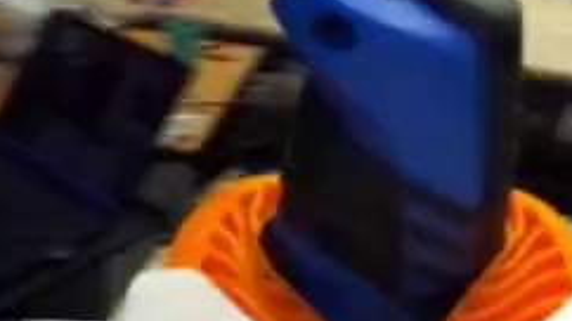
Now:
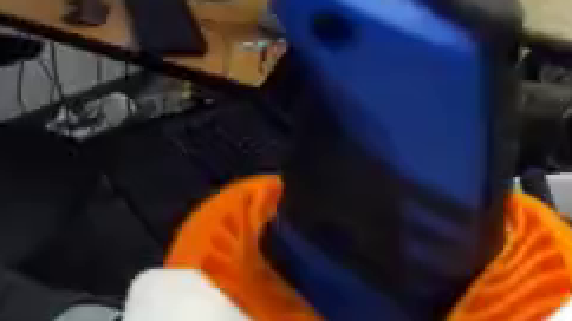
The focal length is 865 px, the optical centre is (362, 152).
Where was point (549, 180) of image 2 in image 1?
hidden
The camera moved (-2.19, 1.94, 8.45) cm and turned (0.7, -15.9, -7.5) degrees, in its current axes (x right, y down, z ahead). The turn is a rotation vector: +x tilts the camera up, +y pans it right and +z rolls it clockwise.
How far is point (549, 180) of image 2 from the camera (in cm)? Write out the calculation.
Same point in image 1: hidden, so can't triangulate
Depth ≈ 116.2 cm
